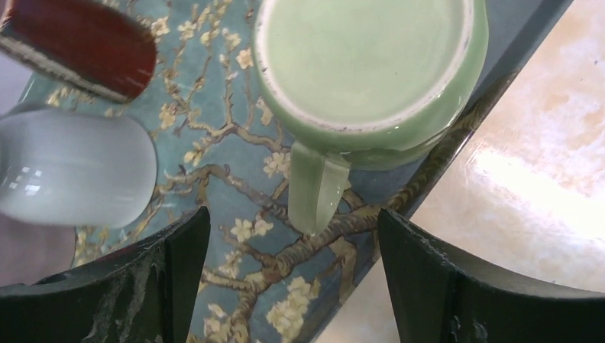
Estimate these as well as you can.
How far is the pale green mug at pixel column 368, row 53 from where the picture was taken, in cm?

10.9 cm

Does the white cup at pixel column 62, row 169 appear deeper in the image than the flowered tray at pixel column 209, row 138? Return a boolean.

false

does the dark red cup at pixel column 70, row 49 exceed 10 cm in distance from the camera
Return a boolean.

true

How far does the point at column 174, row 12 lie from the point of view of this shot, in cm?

24.6 cm

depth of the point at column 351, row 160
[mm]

124 mm

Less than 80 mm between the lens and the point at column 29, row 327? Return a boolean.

true

